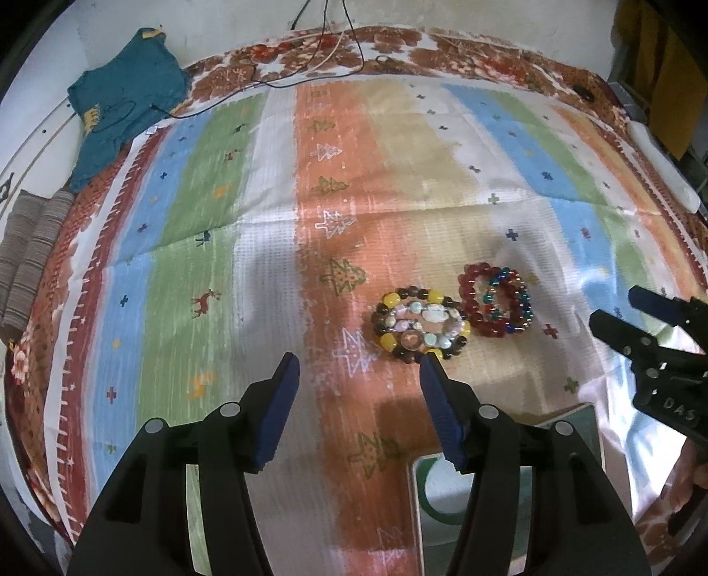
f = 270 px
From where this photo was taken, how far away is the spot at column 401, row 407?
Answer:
195 millimetres or so.
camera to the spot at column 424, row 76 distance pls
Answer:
Approximately 471 millimetres.
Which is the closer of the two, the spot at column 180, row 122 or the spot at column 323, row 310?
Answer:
That would be the spot at column 323, row 310.
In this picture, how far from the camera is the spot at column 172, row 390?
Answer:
I'd estimate 192 millimetres.
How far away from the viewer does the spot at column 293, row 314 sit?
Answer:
225 millimetres or so.
